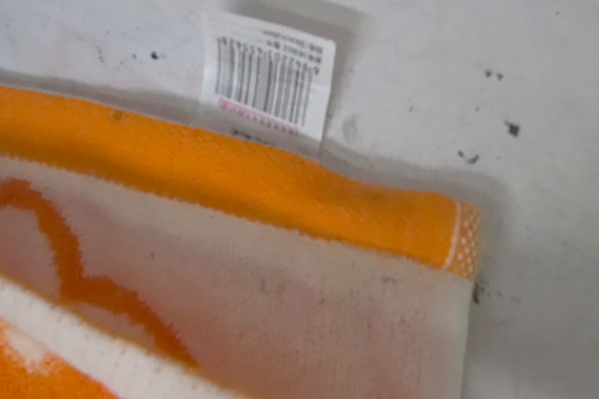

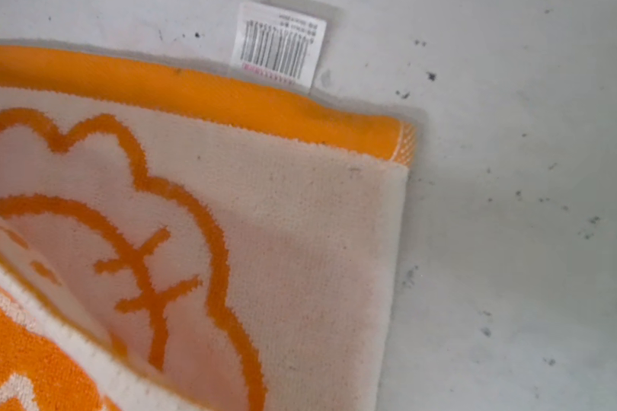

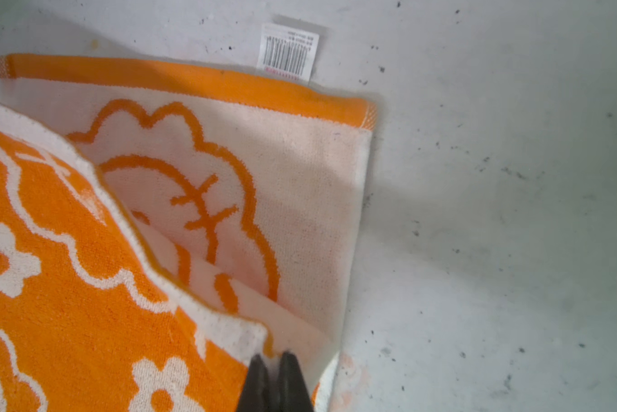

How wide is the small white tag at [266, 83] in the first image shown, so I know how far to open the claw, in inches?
0.8 inches

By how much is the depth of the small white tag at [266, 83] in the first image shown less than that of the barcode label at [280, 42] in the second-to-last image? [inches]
1.6 inches

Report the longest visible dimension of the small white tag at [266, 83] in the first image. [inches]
1.2 inches

